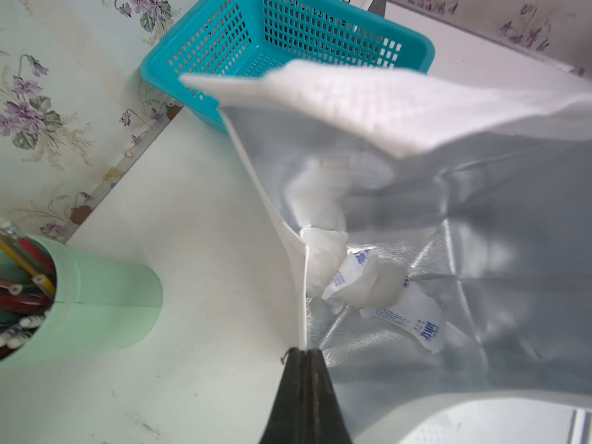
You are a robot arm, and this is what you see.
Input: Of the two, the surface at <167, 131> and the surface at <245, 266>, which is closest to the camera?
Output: Comparing the surface at <167, 131> and the surface at <245, 266>, the smaller distance from the camera belongs to the surface at <245, 266>.
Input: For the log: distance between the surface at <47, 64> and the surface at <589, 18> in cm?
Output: Taking depth into account, the surface at <47, 64> and the surface at <589, 18> are 89.7 centimetres apart.
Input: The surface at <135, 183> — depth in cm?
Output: The picture puts the surface at <135, 183> at a depth of 41.2 centimetres.
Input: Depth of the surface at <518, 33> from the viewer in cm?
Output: Measured from the camera, the surface at <518, 33> is 51.6 centimetres away.
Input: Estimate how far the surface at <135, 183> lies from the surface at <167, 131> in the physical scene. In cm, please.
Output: The Euclidean distance from the surface at <167, 131> to the surface at <135, 183> measures 10.0 centimetres.
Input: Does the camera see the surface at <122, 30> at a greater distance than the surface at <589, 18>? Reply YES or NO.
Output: NO
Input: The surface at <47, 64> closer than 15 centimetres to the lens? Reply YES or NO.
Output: NO
